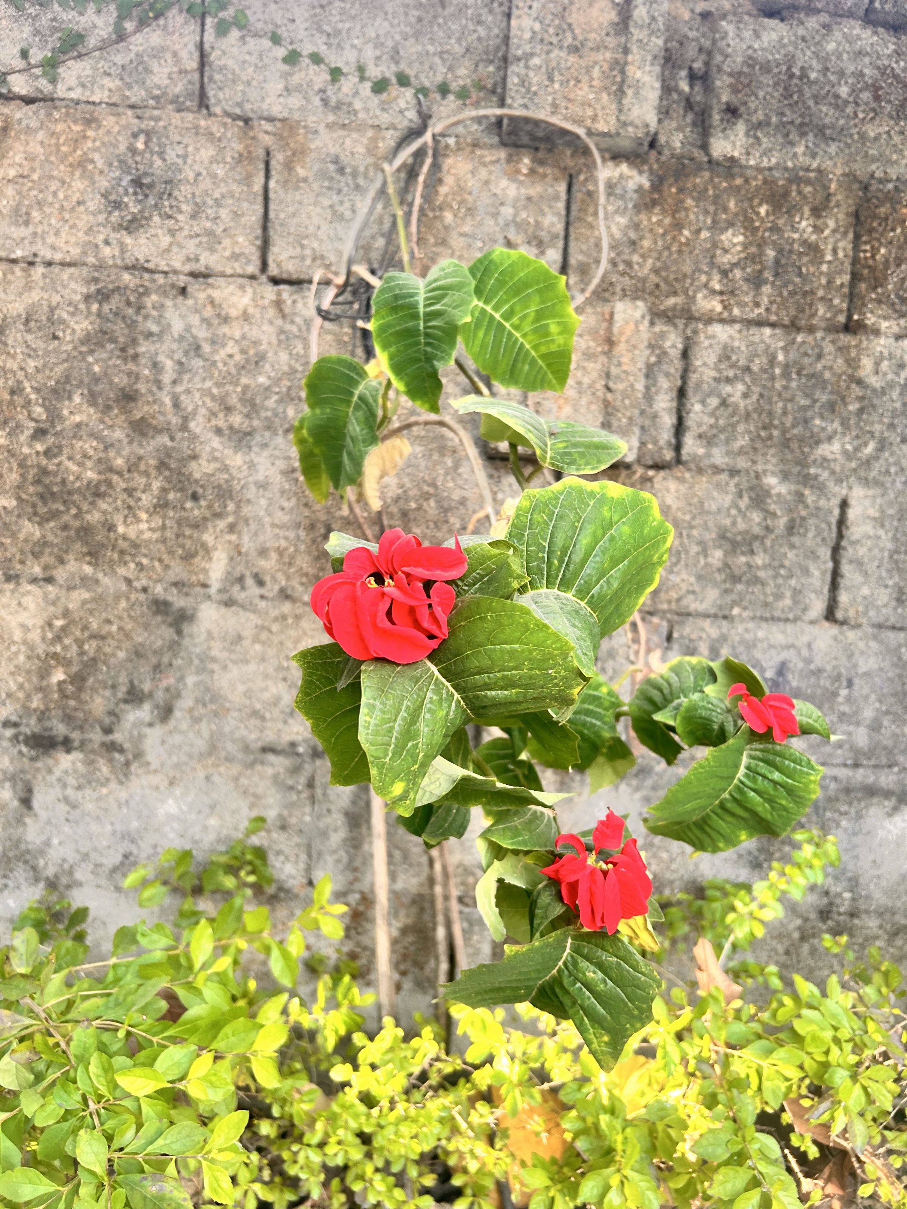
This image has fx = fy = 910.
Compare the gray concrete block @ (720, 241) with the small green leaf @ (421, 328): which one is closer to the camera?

The small green leaf

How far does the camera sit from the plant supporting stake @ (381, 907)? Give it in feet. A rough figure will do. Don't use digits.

Four feet

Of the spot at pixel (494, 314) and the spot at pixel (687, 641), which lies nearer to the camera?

The spot at pixel (494, 314)

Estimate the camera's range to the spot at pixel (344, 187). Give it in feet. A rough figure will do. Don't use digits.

Five feet

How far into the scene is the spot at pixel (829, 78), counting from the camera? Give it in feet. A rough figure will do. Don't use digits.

Five feet

